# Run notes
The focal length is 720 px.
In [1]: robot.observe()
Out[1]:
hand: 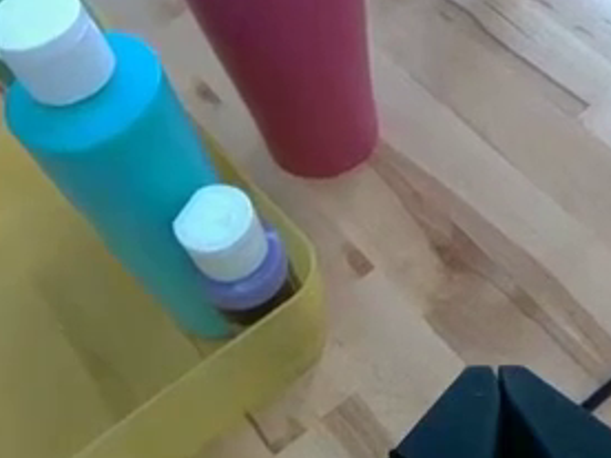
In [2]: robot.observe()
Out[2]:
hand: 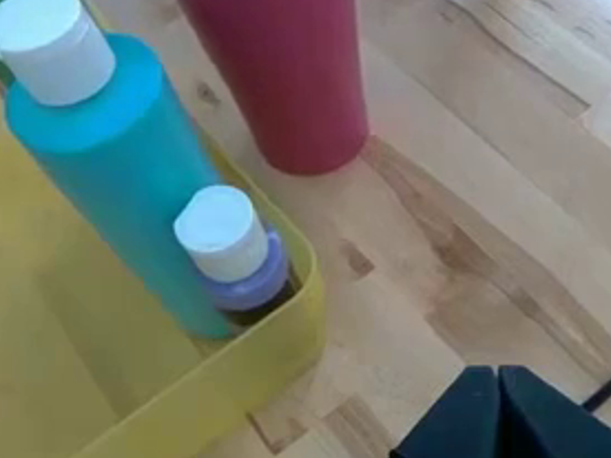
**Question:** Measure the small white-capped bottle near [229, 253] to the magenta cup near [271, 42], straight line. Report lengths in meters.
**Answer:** 0.098

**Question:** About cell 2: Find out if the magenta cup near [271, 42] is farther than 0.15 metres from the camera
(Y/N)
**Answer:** Y

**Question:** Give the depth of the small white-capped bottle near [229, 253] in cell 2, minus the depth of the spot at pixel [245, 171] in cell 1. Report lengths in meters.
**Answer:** -0.151

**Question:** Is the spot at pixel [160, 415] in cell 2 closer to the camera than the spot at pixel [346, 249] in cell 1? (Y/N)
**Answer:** Y

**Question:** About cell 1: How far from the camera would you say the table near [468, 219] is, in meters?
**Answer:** 0.343

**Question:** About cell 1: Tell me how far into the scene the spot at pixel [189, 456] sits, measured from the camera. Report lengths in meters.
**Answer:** 0.310

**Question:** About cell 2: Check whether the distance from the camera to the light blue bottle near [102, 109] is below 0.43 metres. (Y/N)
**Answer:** Y

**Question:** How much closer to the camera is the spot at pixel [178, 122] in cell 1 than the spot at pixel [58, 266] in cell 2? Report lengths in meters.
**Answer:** 0.140

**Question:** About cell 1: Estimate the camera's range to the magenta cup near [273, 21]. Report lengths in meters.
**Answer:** 0.287

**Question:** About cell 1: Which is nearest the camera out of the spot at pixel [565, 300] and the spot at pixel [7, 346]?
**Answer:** spot at pixel [565, 300]

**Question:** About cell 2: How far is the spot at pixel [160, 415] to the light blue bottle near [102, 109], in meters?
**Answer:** 0.106

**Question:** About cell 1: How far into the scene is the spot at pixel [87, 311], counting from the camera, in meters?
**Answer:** 0.364

